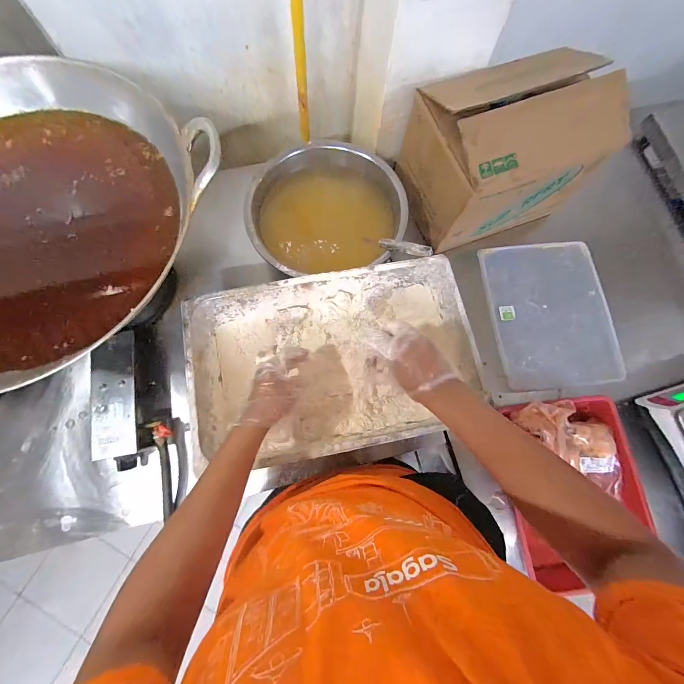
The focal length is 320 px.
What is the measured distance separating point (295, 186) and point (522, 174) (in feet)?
1.530

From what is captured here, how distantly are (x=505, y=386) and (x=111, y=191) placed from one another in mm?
856

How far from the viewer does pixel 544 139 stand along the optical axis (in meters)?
0.565

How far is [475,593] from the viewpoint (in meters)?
0.227

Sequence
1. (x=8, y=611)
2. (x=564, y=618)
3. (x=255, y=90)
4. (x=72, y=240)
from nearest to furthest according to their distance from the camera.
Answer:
(x=564, y=618), (x=72, y=240), (x=255, y=90), (x=8, y=611)

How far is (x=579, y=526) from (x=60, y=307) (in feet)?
2.532

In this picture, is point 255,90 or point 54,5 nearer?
point 54,5

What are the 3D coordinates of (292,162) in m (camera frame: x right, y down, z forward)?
(-0.108, -0.395, 0.696)

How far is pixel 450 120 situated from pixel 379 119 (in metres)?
0.207

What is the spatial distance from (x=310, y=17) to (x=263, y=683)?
38.58 inches

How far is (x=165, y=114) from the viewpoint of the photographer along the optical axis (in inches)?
19.00

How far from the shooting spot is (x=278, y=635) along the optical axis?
0.226 m

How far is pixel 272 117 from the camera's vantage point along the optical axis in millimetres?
852

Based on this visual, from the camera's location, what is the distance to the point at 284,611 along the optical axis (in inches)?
9.74

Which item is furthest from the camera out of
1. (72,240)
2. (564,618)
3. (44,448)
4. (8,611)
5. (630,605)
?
(8,611)

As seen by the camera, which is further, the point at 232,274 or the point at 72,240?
the point at 232,274

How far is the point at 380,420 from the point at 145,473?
0.527 m

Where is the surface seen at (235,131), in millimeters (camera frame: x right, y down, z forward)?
(-301, -591, 890)

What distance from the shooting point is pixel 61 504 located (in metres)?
0.625

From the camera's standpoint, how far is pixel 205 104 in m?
0.748

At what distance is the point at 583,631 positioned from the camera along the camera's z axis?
20.2cm

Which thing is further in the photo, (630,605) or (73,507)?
(73,507)

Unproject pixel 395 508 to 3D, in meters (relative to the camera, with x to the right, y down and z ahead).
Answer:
(0.063, 0.196, 0.374)
